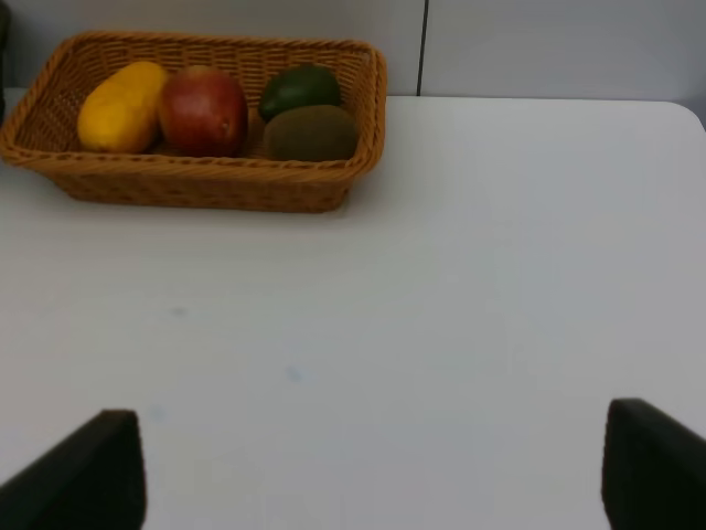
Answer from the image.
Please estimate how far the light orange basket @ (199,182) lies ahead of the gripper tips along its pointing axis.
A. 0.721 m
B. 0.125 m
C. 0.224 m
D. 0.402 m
D
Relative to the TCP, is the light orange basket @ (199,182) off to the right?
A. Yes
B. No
B
